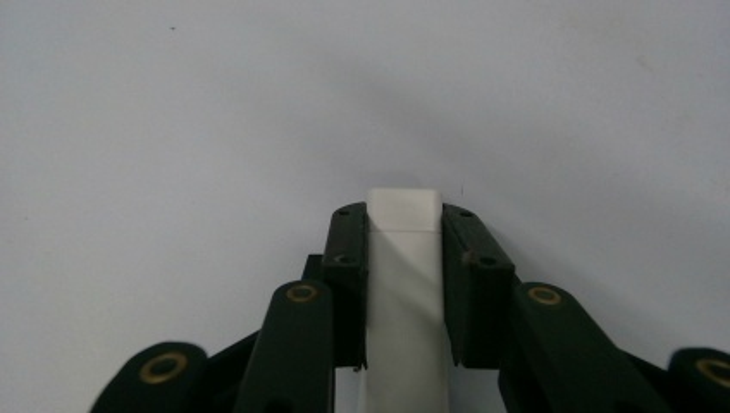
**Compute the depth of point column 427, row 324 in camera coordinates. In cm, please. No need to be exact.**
8 centimetres

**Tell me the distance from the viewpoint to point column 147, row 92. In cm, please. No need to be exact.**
14 centimetres

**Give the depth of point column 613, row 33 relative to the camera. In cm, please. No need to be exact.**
13 centimetres

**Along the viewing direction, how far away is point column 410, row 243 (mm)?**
87 millimetres

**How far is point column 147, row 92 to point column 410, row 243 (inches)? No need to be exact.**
4 inches

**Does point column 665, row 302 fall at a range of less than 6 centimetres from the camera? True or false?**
false

